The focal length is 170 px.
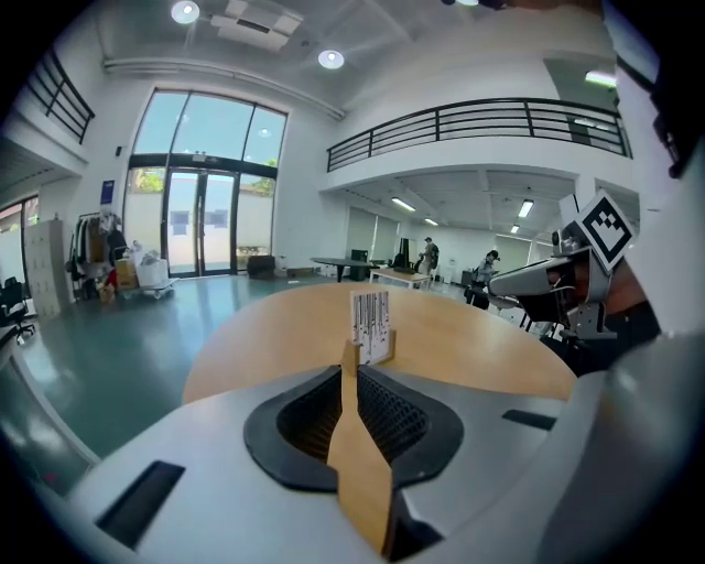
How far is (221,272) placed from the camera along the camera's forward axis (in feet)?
10.972

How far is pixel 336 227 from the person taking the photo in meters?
4.958

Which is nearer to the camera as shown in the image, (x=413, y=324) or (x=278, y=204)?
(x=413, y=324)

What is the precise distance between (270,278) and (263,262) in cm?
39.3

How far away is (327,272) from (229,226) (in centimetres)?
293.8

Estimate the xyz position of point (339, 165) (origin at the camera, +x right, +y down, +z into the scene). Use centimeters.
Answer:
(-27.1, -318.8, 376.1)

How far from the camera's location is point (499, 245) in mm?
5103

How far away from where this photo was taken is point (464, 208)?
4.017m

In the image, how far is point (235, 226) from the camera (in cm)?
328.8

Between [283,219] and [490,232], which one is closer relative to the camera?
[283,219]

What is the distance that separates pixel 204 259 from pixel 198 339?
8.714 feet

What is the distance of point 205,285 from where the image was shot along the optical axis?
265.1cm

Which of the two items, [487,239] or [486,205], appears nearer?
[486,205]

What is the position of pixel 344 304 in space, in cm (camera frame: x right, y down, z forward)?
(-2.1, 5.8, 58.2)

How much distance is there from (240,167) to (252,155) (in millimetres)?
435

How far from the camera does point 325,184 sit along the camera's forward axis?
13.202ft

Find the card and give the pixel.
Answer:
(370, 318)

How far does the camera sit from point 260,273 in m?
3.610
